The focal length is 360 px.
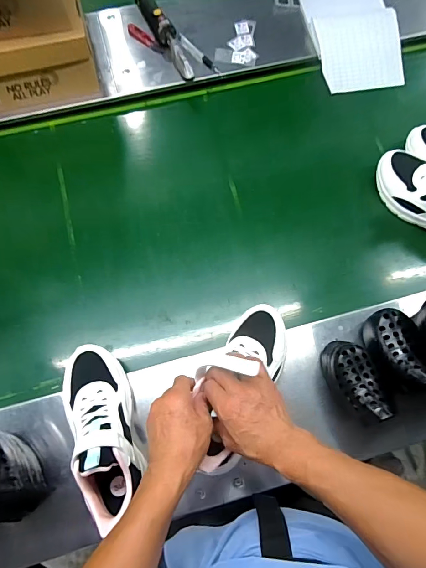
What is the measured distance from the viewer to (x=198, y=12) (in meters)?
0.848

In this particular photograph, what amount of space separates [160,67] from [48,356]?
748 millimetres

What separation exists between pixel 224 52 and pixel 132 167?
32.7 centimetres

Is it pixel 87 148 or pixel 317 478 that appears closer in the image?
pixel 317 478

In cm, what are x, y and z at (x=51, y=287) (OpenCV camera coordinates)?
(-30.2, 1.0, 67.3)

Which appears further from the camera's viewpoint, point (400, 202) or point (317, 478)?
point (400, 202)

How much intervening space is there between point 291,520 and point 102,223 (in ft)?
1.959

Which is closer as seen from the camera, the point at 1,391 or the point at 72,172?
the point at 1,391

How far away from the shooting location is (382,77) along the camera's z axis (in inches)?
33.04

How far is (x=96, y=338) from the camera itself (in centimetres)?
63.7

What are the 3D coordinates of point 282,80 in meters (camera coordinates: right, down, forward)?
(0.154, -0.444, 0.828)

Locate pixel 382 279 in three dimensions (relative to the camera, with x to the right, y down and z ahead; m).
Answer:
(0.326, -0.006, 0.686)

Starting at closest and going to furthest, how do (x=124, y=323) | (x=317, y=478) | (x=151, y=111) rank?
(x=317, y=478) < (x=124, y=323) < (x=151, y=111)

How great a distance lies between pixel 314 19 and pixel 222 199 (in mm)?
465

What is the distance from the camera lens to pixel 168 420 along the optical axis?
1.336 ft

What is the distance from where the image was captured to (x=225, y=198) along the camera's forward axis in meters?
0.736

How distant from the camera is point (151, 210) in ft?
2.392

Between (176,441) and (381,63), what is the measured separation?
2.977 feet

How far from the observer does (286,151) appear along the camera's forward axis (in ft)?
2.576

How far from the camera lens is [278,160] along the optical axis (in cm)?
77.6

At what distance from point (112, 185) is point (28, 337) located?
0.339 m

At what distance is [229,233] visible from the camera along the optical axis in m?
0.708

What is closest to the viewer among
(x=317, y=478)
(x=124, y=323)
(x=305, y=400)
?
(x=317, y=478)
